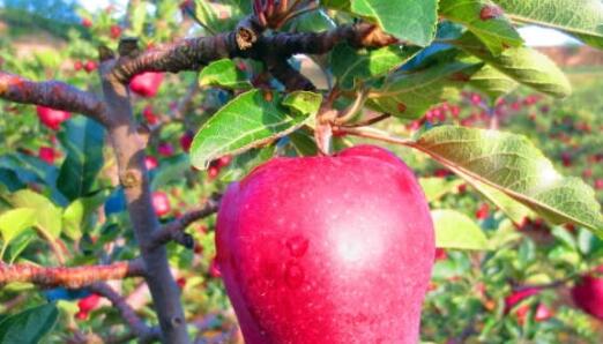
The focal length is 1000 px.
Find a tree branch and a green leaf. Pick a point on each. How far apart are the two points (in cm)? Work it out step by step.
Tree branch: at (248, 49), depth ≈ 36.8 cm
Green leaf: at (251, 124), depth ≈ 34.9 cm
Gap in the image plane ≈ 2.8 cm
Depth gap = 36.8 - 34.9 = 1.9 cm
Total distance = √(gap in the image plane² + depth gap²) = √(2.8² + 1.9²) = 3.4 cm
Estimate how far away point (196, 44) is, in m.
0.38
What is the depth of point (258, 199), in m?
0.35
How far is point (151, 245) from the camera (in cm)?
46.4
